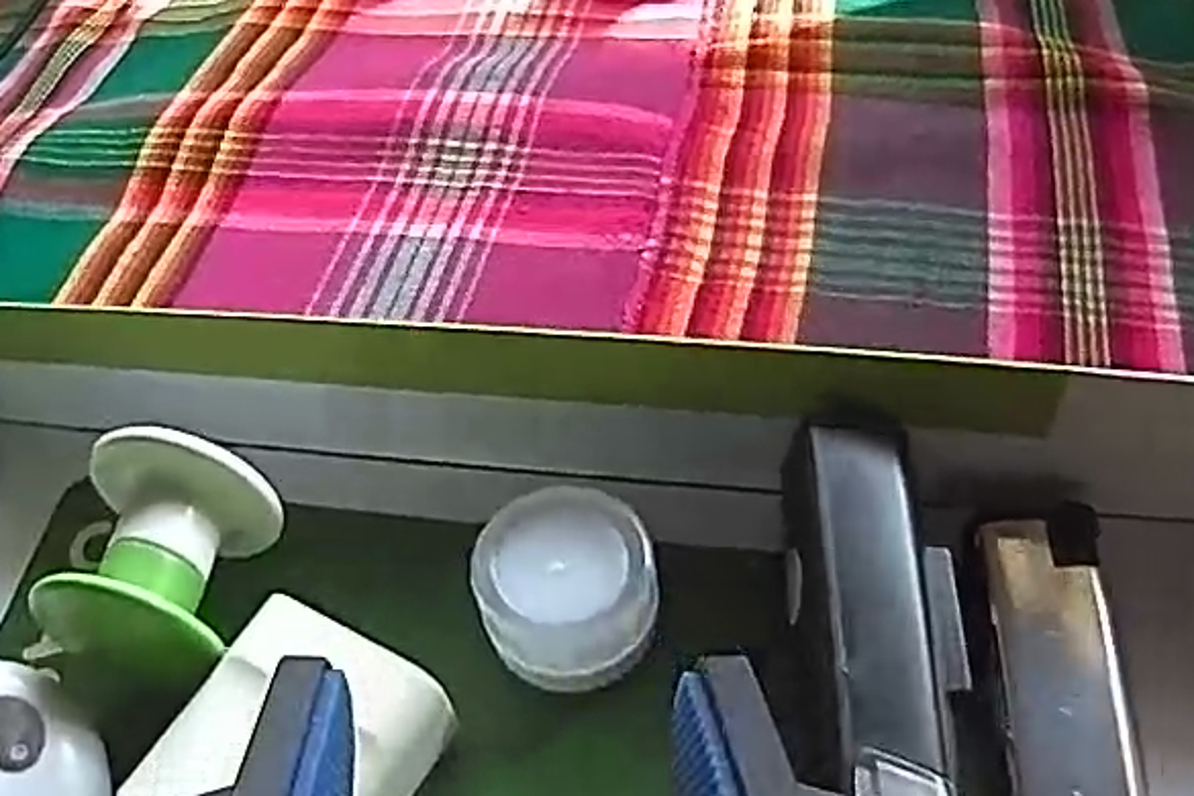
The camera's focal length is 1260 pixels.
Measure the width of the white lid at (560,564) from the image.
2.6 centimeters

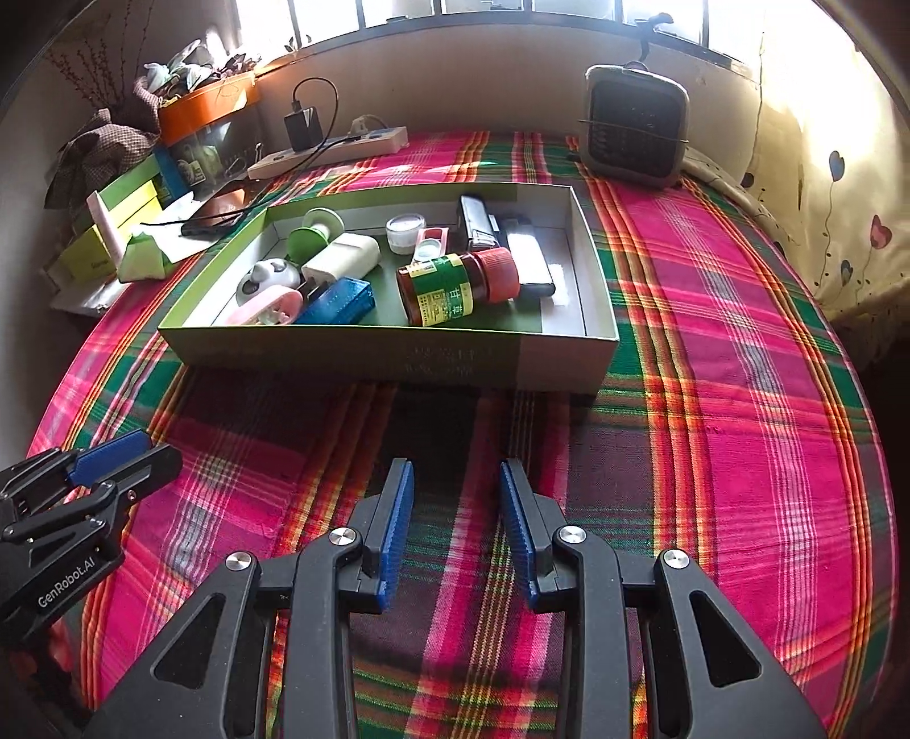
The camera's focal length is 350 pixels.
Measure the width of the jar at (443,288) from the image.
3.0 centimeters

